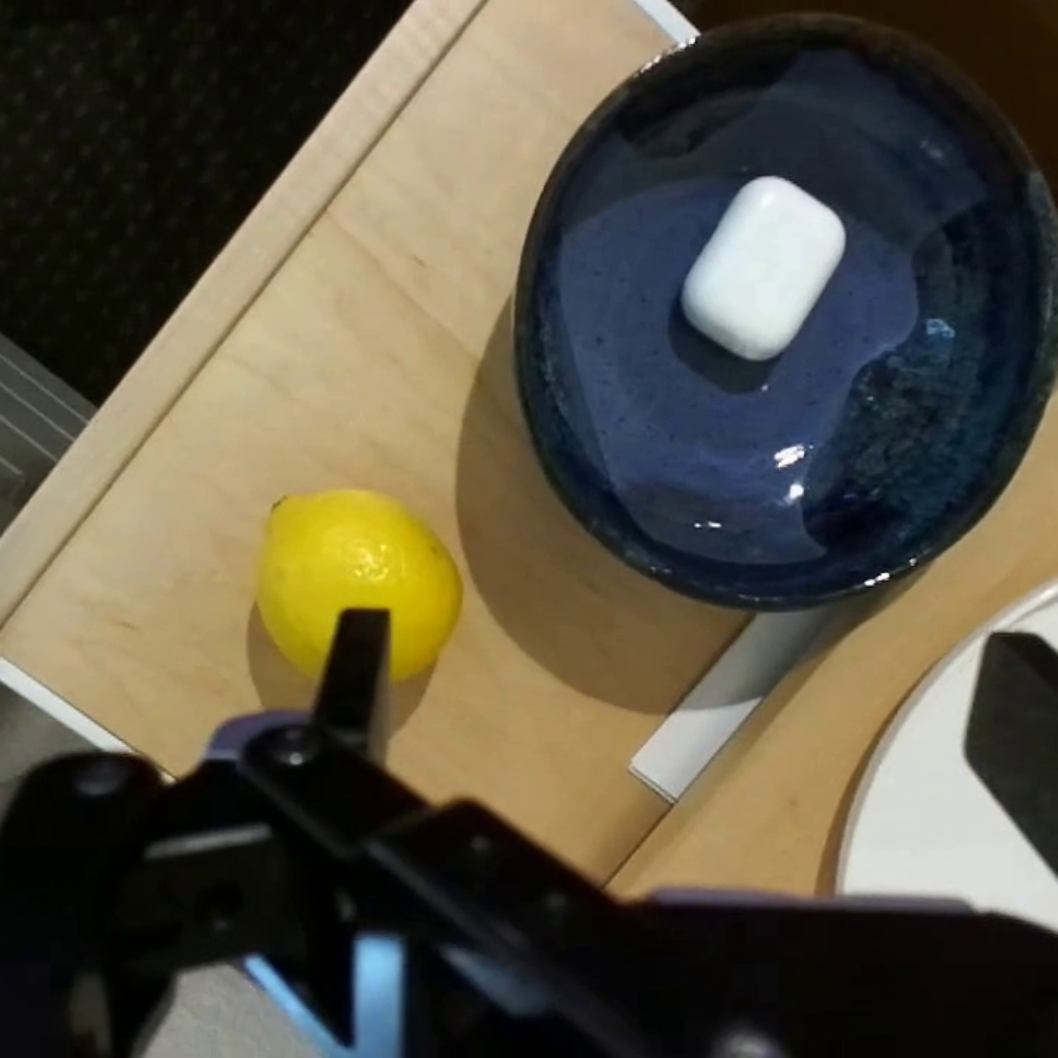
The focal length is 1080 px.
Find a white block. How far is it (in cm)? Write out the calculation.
Pixel: (764, 269)
Endpoints: (718, 344), (808, 194)
Apparent size = √((808 − 718)² + (344 − 194)²) = 175 px
Physical size ≈ 5.8 cm
Distance = focal length × physical size ÷ apparent size = 1080 × 5.8 ÷ 175 = 35.8 cm
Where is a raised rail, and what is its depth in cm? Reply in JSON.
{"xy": [174, 359], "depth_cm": 39.1}
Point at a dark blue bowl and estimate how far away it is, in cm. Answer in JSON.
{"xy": [686, 485], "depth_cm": 39.4}
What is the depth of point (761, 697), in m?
0.436
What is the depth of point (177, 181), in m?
1.019
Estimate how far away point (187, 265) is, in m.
1.033
